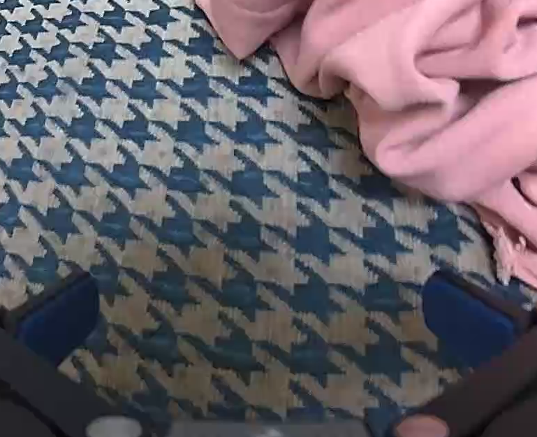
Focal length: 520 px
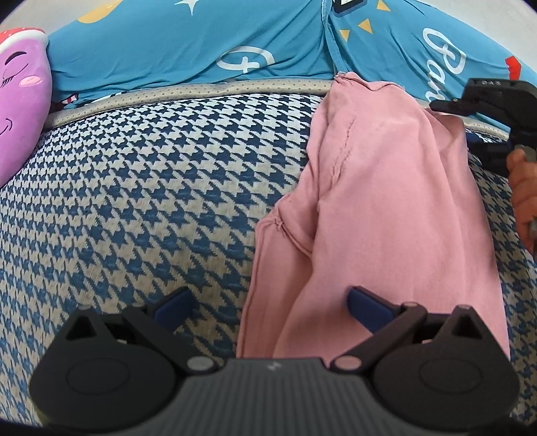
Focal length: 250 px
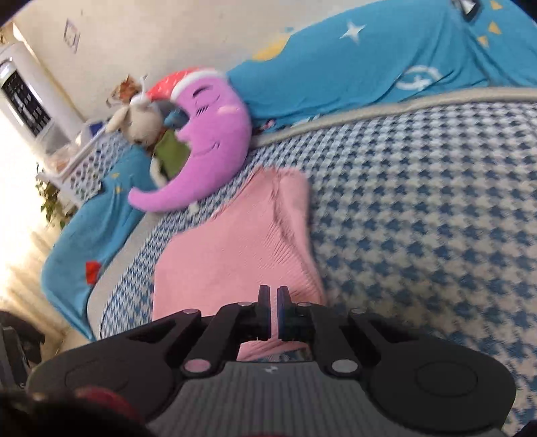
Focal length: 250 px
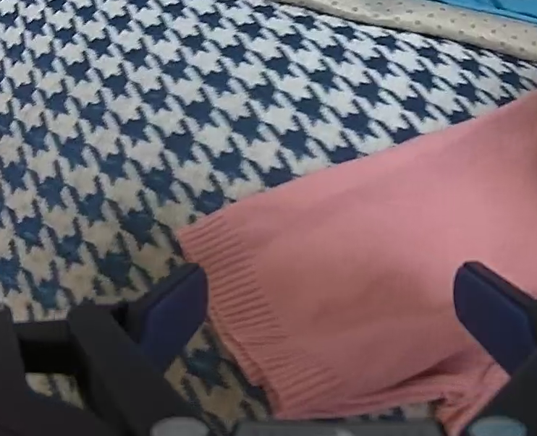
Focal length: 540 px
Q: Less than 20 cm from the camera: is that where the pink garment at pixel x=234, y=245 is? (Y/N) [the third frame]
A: N
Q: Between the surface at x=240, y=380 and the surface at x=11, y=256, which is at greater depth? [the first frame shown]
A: surface at x=11, y=256
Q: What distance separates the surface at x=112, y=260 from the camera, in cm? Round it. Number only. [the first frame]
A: 25
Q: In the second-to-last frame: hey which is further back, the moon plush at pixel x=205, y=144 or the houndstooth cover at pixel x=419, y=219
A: moon plush
